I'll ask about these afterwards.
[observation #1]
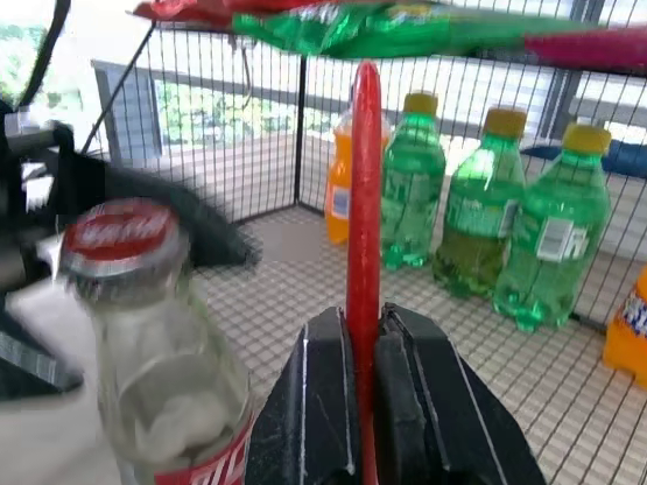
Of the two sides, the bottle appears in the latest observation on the right.
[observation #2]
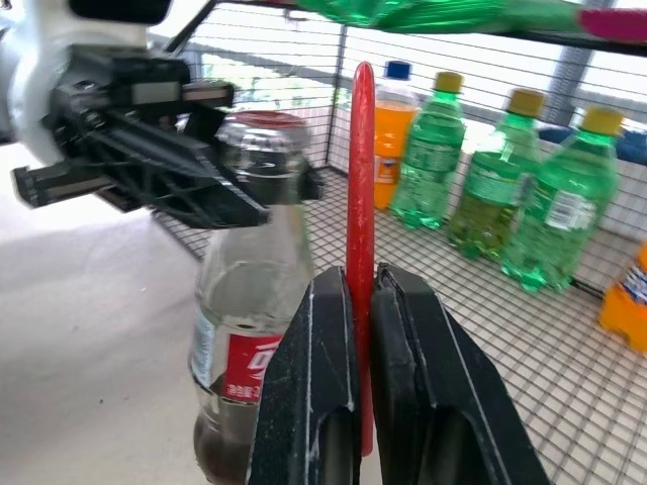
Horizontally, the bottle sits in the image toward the right.
